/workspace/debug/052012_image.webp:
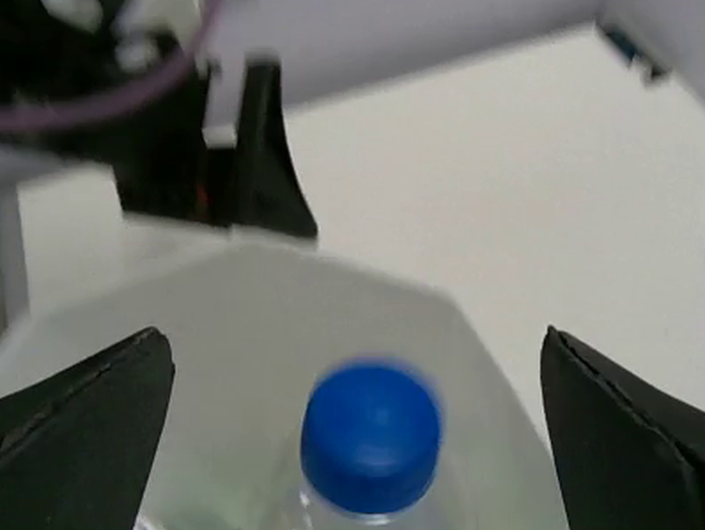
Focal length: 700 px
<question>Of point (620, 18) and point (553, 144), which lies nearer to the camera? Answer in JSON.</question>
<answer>{"result": "point (553, 144)"}</answer>
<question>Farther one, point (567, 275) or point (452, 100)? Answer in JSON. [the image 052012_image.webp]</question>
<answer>{"result": "point (452, 100)"}</answer>
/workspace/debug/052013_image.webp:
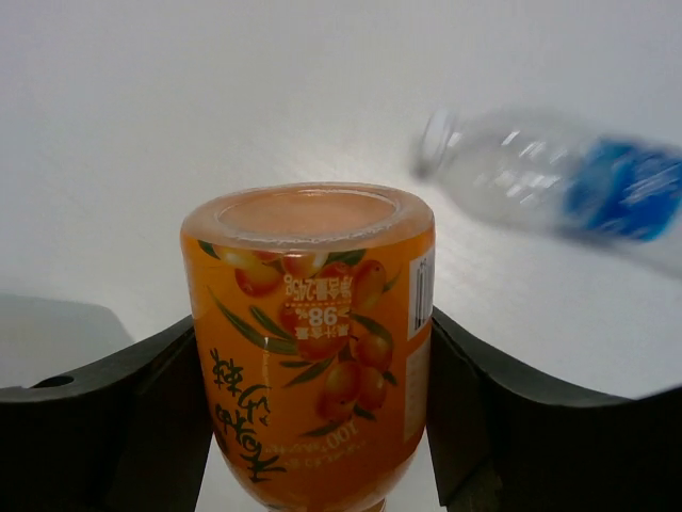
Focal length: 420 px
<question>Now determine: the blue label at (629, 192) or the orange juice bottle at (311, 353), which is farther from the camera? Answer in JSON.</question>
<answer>{"result": "blue label"}</answer>
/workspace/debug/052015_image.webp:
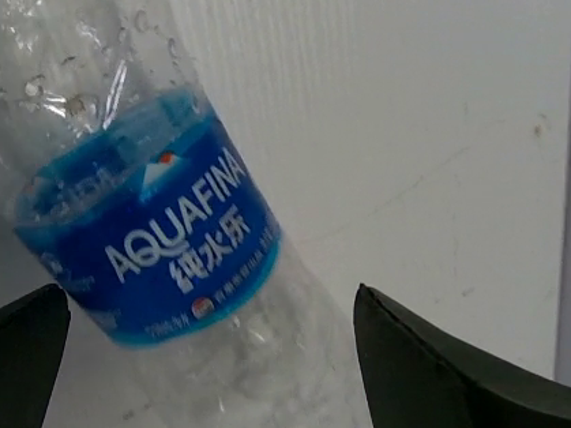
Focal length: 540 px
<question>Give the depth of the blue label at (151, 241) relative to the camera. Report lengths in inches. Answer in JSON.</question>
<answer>{"result_in": 4.6}</answer>
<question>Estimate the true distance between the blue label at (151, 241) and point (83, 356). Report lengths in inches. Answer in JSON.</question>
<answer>{"result_in": 3.3}</answer>
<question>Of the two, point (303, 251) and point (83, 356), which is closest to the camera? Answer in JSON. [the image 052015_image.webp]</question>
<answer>{"result": "point (83, 356)"}</answer>
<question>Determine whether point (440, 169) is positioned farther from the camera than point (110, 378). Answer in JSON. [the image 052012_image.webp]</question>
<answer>{"result": true}</answer>
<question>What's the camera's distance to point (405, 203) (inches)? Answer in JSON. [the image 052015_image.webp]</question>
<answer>{"result_in": 9.1}</answer>
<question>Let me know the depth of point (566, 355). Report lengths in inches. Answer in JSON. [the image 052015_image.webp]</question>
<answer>{"result_in": 12.6}</answer>
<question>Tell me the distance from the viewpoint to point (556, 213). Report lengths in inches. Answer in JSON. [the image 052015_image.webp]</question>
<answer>{"result_in": 11.2}</answer>
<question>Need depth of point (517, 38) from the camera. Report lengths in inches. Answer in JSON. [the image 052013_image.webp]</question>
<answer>{"result_in": 11.1}</answer>
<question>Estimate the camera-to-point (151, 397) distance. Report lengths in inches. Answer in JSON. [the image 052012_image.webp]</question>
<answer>{"result_in": 5.5}</answer>
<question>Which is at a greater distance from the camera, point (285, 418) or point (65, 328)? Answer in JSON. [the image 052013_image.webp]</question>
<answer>{"result": "point (65, 328)"}</answer>
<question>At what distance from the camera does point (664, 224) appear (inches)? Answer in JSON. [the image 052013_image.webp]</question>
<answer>{"result_in": 9.0}</answer>
